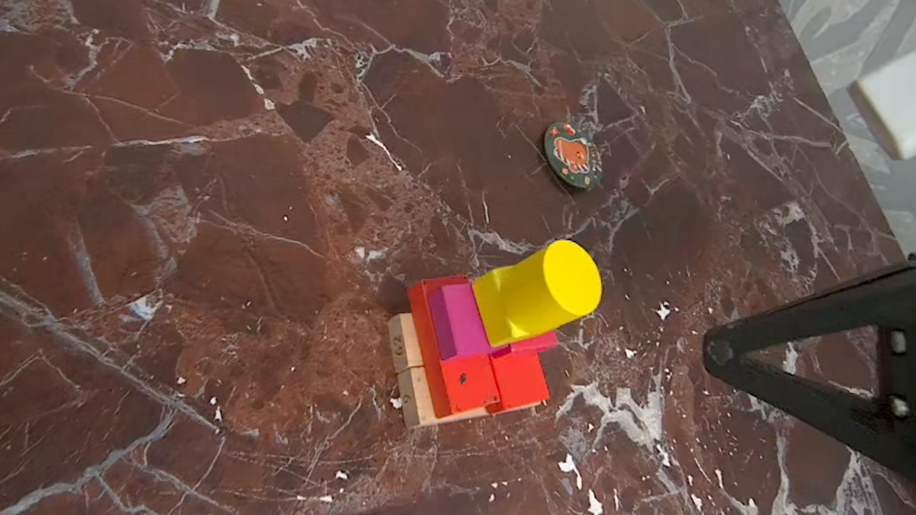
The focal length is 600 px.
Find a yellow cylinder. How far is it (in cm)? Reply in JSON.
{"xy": [534, 294], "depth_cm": 24.6}
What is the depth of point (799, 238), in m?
0.53
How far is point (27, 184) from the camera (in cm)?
25.1
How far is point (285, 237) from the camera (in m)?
0.30
